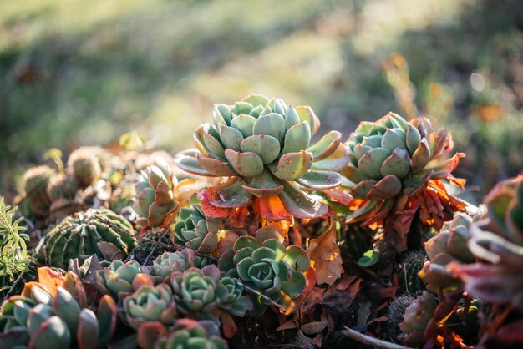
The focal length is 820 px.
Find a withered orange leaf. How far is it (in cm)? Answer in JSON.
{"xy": [326, 256], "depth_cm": 62.0}
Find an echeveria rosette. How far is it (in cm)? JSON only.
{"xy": [265, 158], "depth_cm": 59.7}
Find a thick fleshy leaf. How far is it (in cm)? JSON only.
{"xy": [301, 203], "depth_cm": 60.8}
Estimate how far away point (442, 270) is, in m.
0.524
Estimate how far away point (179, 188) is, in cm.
66.3
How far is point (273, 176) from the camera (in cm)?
61.2
